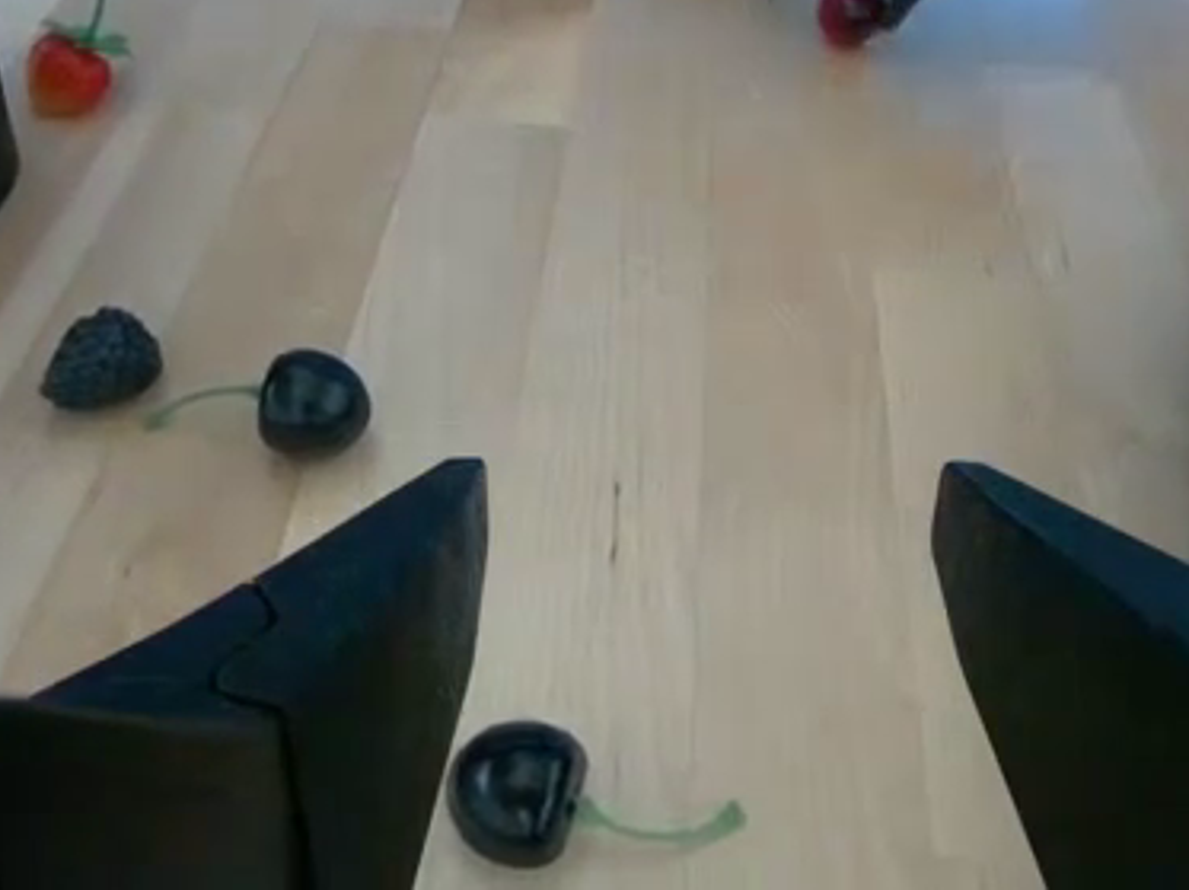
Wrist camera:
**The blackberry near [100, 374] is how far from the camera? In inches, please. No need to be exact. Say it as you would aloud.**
nine inches

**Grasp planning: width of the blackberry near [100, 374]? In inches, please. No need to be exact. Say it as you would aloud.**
one inch

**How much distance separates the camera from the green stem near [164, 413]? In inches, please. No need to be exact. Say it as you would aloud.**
ten inches

